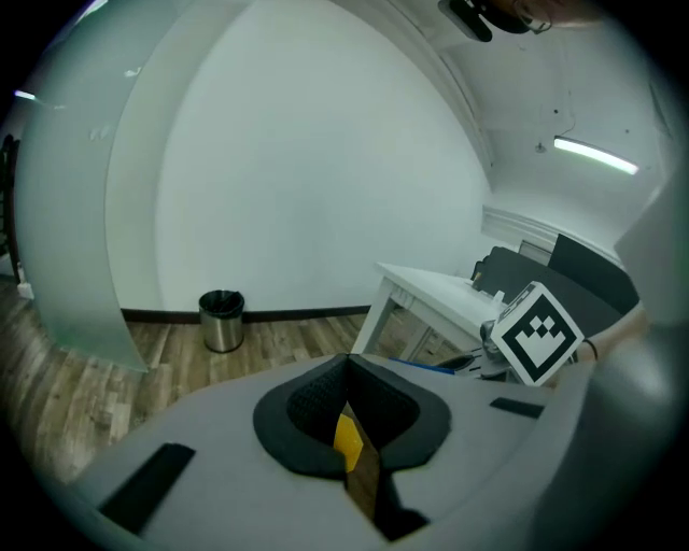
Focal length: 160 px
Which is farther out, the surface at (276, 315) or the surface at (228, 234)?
surface at (276, 315)
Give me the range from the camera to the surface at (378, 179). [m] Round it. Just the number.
1.13
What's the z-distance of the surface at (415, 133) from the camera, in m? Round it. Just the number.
1.11
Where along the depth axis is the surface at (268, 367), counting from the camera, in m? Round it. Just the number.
0.78
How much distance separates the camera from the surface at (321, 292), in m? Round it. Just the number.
1.28
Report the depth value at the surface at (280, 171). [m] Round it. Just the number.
0.78
